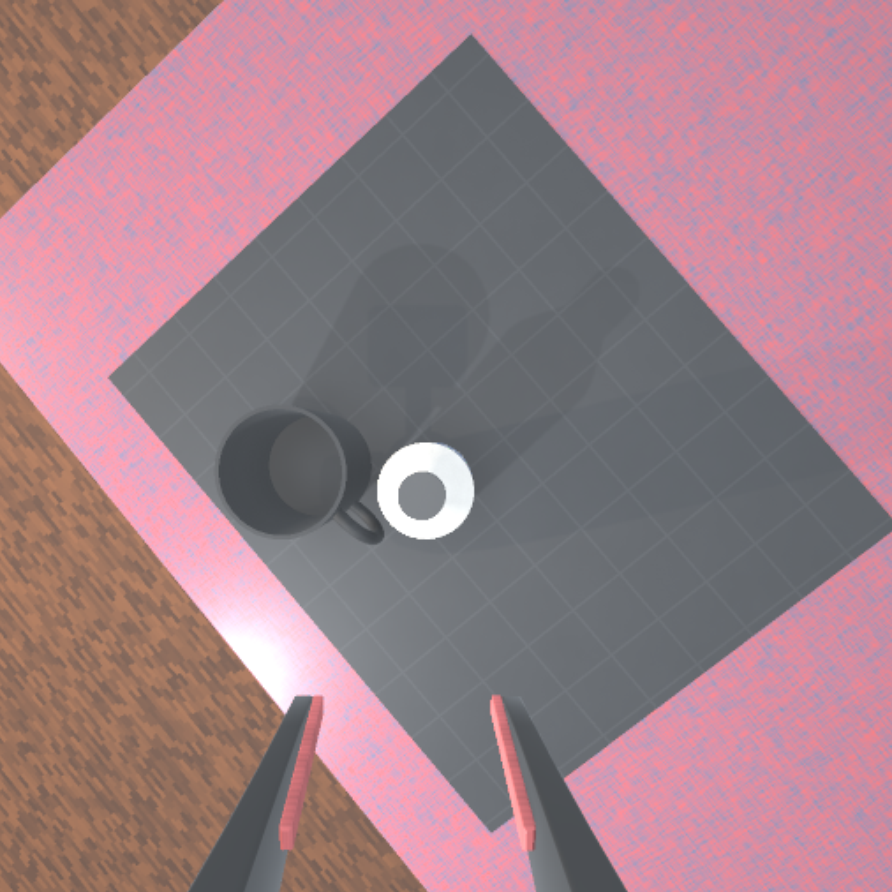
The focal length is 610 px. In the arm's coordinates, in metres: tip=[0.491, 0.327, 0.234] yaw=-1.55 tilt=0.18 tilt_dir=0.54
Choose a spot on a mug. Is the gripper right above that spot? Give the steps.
Mug: at (295, 473)
Spot straight below the gripper: (446, 520)
Error right in the image: about -0.130 m
Error up in the image: about 0.026 m
Image right, in the arm's axes = (cos(yaw), sin(yaw)) = (cos(-1.55), sin(-1.55)) = (0.021, -1.000)
Image up, in the arm's axes = (-sin(yaw), cos(yaw)) = (1.000, 0.021)
Move = error right * image right + error up * image up = -0.130 * (0.021, -1.000) + 0.026 * (1.000, 0.021) = (0.023, 0.131) m
Goal = tip + move = (0.491, 0.327) + (0.023, 0.131) = (0.514, 0.458) m
Length of the move = sqrt(0.023^2 + 0.131^2) = 0.133 m
Lined up (within 0.02 m)? 0.133 >= 0.02, so no
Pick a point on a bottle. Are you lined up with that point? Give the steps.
Bottle: at (425, 490)
Spot straight below the gripper: (446, 520)
Error right in the image: about -0.012 m
Error up in the image: about 0.022 m
Image right, in the arm's axes = (cos(yaw), sin(yaw)) = (cos(-1.55), sin(-1.55)) = (0.021, -1.000)
Image up, in the arm's axes = (-sin(yaw), cos(yaw)) = (1.000, 0.021)
Move = error right * image right + error up * image up = -0.012 * (0.021, -1.000) + 0.022 * (1.000, 0.021) = (0.022, 0.012) m
Goal = tip + move = (0.491, 0.327) + (0.022, 0.012) = (0.513, 0.339) m
Length of the move = sqrt(0.022^2 + 0.012^2) = 0.025 m
Lined up (within 0.02 m)? 0.025 >= 0.02, so no
